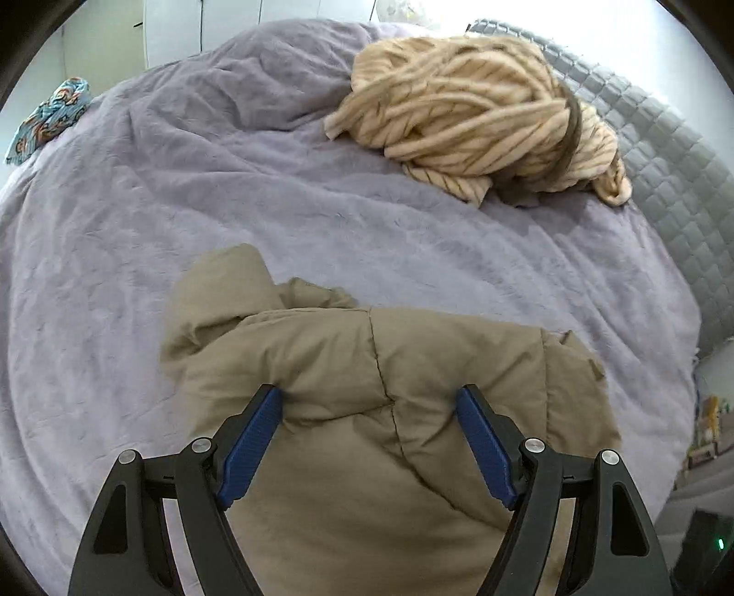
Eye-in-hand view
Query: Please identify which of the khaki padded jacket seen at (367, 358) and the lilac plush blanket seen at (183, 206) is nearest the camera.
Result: the khaki padded jacket
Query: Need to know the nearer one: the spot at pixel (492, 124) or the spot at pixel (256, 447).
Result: the spot at pixel (256, 447)
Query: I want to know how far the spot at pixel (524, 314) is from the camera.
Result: about 322 millimetres
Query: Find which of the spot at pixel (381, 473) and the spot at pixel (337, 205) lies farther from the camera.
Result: the spot at pixel (337, 205)
